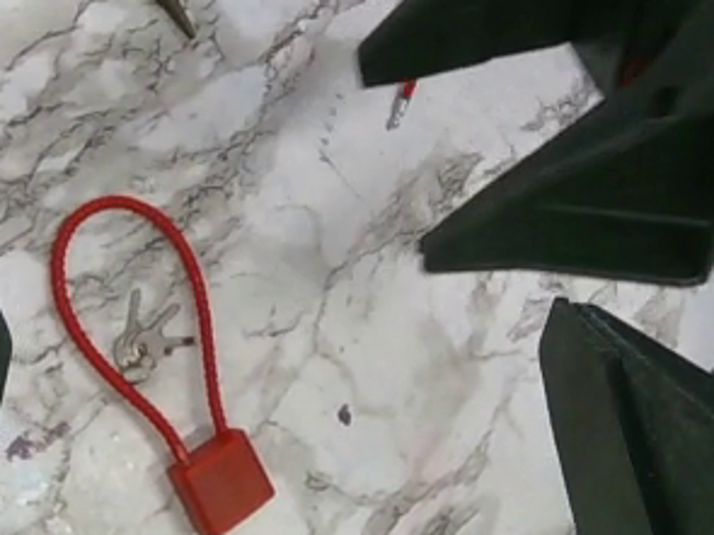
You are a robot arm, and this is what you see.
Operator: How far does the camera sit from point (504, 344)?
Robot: About 20.4 inches
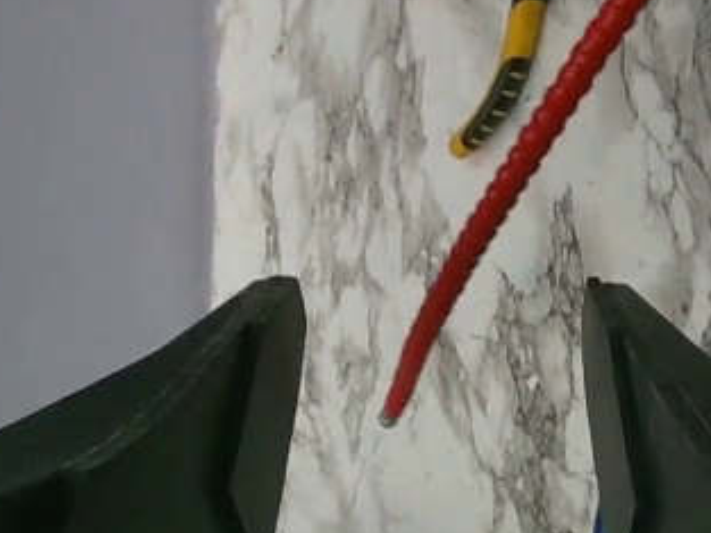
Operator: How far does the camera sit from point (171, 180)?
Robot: About 25.5 inches
